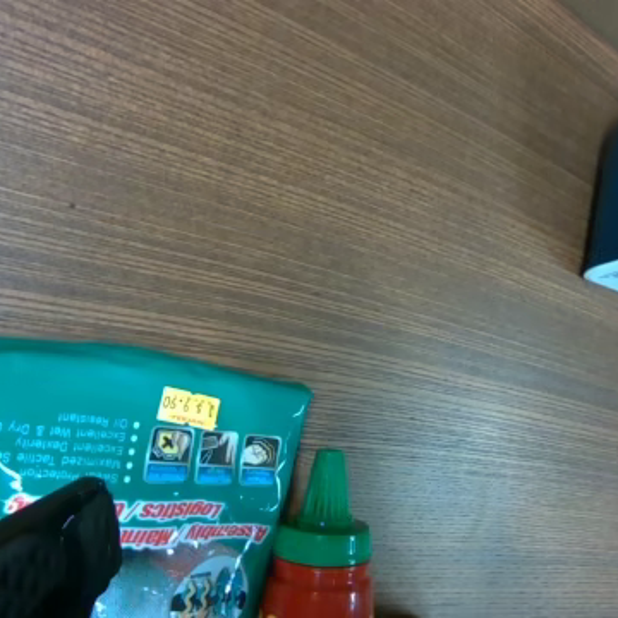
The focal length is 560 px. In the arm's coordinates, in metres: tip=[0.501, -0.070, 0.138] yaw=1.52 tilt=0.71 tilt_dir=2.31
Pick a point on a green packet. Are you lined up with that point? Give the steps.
Green packet: pixel (23, 414)
Where the gripper would land if it went straight down: (199, 405)
Error right in the picture ≈ -0.056 m
Error up in the picture ≈ 0.000 m
Picture right, in the arm's axes = (cos(yaw), sin(yaw)) = (cos(1.52), sin(1.52)) = (0.051, 0.999)
Picture up, in the arm's axes = (-sin(yaw), cos(yaw)) = (-0.999, 0.051)
Move = error right * picture right + error up * picture up = -0.056 * (0.051, 0.999) + 0.000 * (-0.999, 0.051) = (-0.003, -0.056) m
New position = tip + move = (0.501, -0.070) + (-0.003, -0.056) = (0.498, -0.126) m
Distance to move = sqrt((-0.003)^2 + (-0.056)^2) = 0.056 m
Lined up (within 0.02 m)? 0.056 >= 0.02, so no
